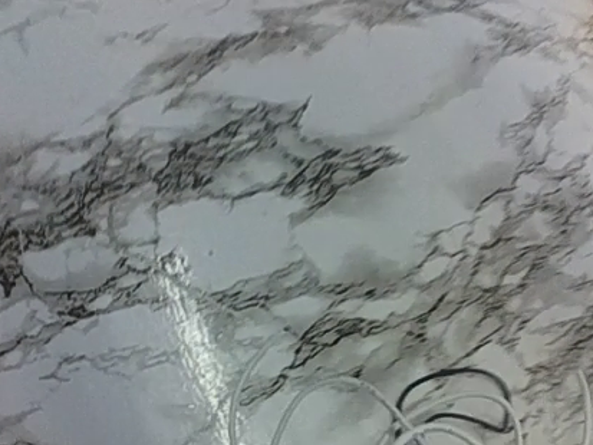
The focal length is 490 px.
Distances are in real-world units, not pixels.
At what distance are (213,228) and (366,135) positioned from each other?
0.094 meters

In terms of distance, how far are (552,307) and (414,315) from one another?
84 millimetres

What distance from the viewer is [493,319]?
0.697 feet

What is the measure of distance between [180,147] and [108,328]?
3.37 inches

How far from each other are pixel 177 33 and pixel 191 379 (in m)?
0.177

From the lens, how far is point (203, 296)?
0.612ft

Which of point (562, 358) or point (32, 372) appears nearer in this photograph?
point (32, 372)

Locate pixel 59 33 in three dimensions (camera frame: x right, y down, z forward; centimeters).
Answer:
(-12.9, -10.1, 22.8)

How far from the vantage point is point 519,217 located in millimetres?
246

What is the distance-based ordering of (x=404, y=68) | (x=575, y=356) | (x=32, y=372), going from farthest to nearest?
(x=404, y=68) > (x=575, y=356) > (x=32, y=372)

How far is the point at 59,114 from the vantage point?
20.7cm

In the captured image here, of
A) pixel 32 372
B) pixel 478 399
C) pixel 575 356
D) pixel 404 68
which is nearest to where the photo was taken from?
pixel 32 372

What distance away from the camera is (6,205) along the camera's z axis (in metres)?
0.182

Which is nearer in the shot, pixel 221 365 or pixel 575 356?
pixel 221 365

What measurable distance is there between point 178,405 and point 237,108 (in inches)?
5.45

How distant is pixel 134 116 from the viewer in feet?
0.707

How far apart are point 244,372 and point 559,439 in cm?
15.3

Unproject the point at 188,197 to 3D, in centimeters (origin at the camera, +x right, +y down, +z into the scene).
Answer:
(-4.6, -1.1, 20.4)

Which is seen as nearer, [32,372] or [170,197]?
[32,372]

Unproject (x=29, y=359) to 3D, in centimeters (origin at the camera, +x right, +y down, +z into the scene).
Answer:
(-10.2, 4.8, 15.9)

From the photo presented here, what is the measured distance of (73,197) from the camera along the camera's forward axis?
19.2 cm

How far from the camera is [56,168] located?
0.195 metres

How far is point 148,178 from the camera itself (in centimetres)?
20.3
